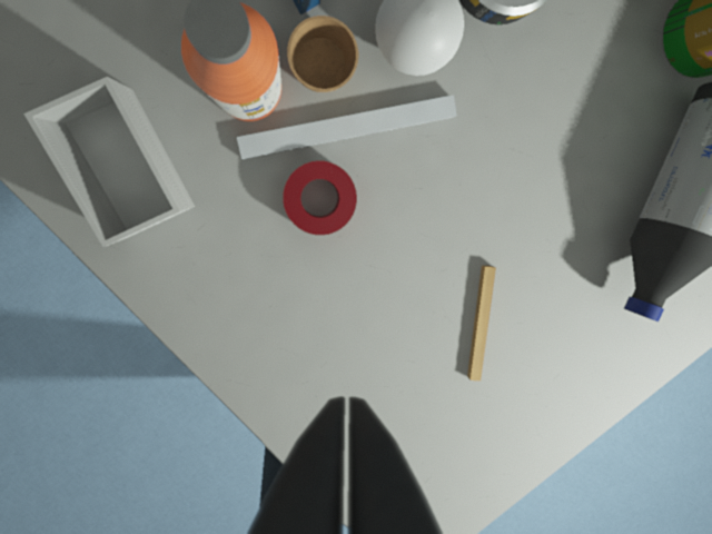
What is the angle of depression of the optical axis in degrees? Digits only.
76

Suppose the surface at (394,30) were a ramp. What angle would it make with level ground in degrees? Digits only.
50

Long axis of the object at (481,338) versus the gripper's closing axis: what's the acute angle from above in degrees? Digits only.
86

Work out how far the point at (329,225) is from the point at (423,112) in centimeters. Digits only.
12.3

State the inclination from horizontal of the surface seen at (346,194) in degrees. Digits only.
0

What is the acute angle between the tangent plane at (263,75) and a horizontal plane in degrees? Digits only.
67

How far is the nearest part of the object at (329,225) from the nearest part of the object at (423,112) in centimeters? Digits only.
1.3

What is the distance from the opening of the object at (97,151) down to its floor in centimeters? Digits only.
5.0

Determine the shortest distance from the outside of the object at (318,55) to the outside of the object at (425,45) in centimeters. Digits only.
1.8

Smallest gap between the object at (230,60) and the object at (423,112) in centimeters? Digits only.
1.1

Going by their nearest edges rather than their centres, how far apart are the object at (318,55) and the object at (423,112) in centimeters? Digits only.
2.1

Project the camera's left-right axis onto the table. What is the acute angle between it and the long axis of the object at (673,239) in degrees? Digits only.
70

